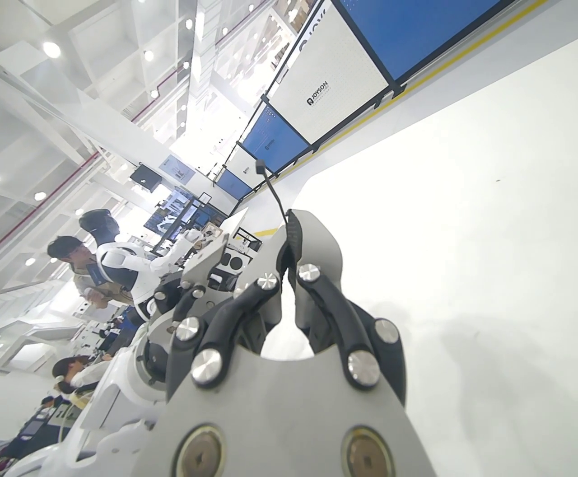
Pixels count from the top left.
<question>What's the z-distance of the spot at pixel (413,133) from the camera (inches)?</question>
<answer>Roughly 16.7 inches.</answer>
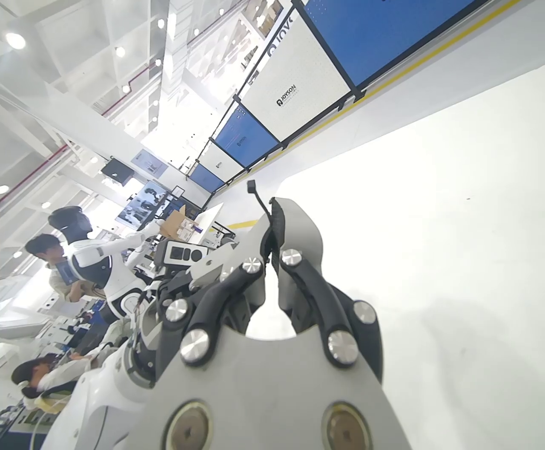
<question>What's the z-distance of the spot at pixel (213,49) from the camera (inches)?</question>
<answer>Roughly 176.6 inches.</answer>
